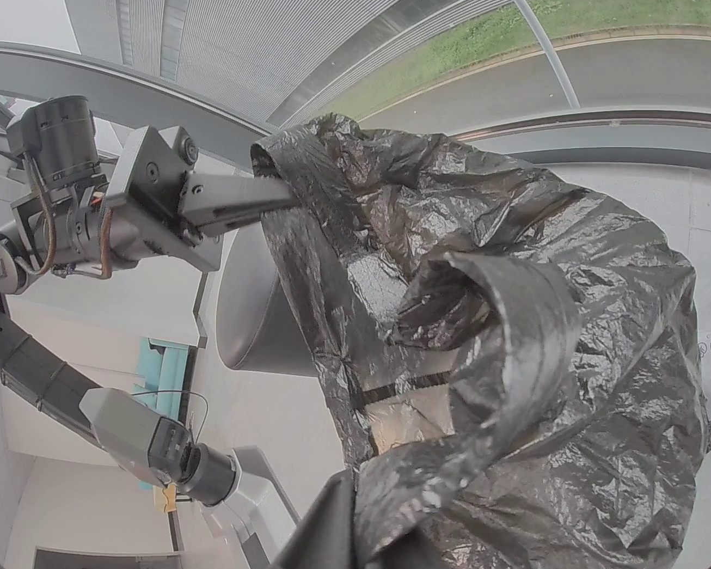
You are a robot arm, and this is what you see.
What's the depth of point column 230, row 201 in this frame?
159 mm
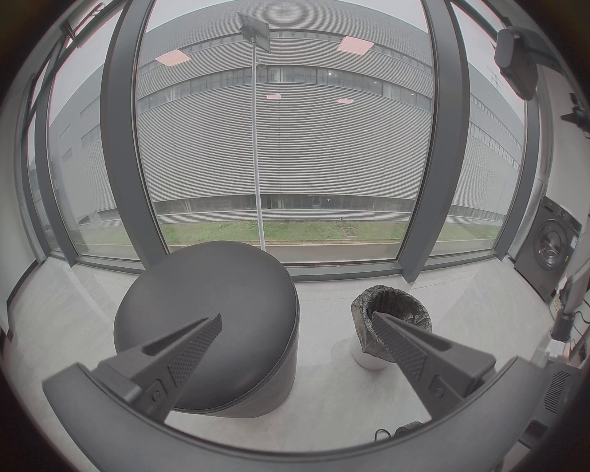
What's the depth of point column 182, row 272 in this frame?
242 mm
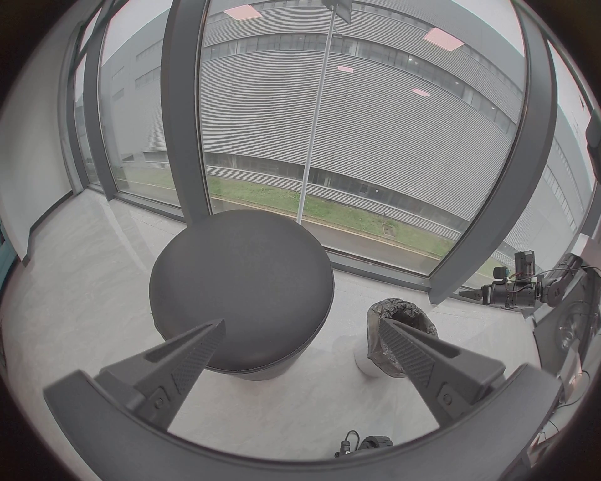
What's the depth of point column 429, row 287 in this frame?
775 mm
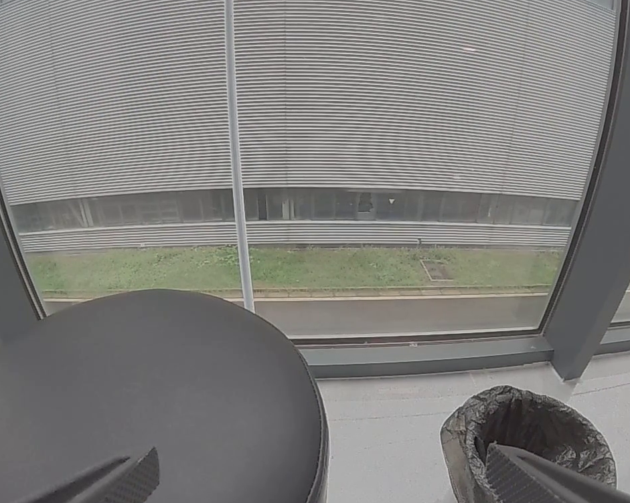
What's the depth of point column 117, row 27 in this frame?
551 mm
